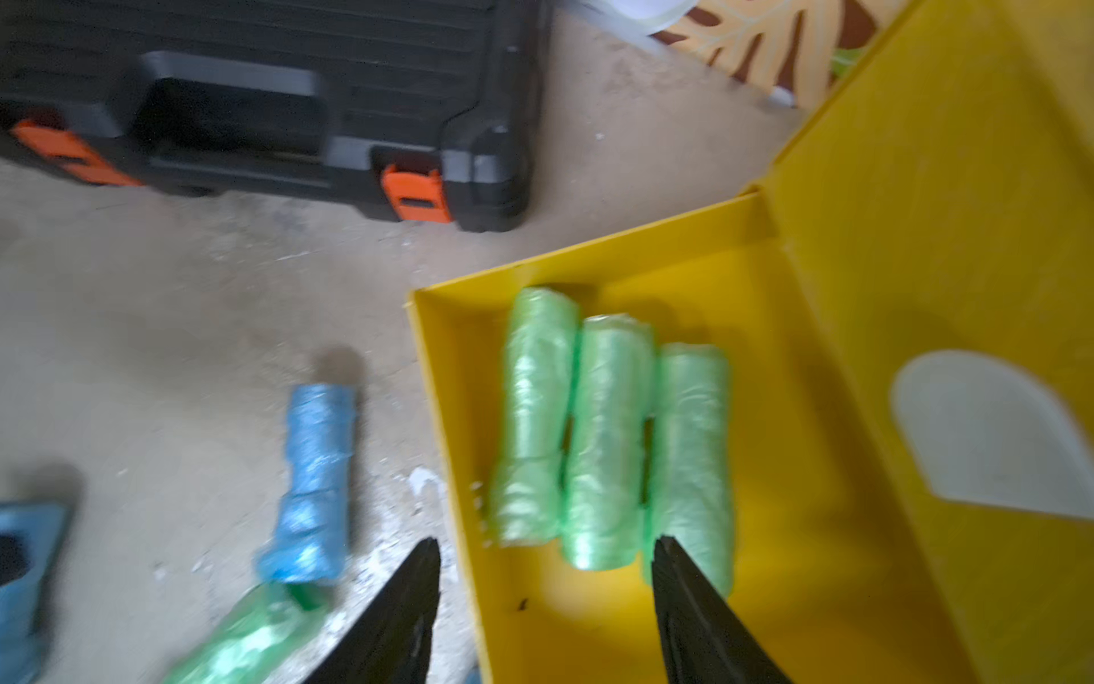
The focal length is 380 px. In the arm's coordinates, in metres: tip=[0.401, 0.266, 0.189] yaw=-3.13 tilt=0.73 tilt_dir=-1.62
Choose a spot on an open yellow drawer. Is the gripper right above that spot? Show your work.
Open yellow drawer: pixel (828, 283)
Where the gripper would land: (537, 515)
Gap right in the picture ≈ 0.099 m
Gap up in the picture ≈ 0.079 m
Picture right, in the arm's axes = (cos(yaw), sin(yaw)) = (cos(-3.13), sin(-3.13)) = (-1.000, -0.012)
Picture up, in the arm's axes = (-sin(yaw), cos(yaw)) = (0.012, -1.000)
Move = gap right × picture right + gap up × picture up = 0.099 × (-1.000, -0.012) + 0.079 × (0.012, -1.000) = (-0.098, -0.080) m
Target = tip + move = (0.401, 0.266) + (-0.098, -0.080) = (0.303, 0.186) m
Distance to move = √((-0.098)² + (-0.080)²) = 0.127 m
Lined up (within 0.02 m)? 0.127 ≥ 0.02, so no
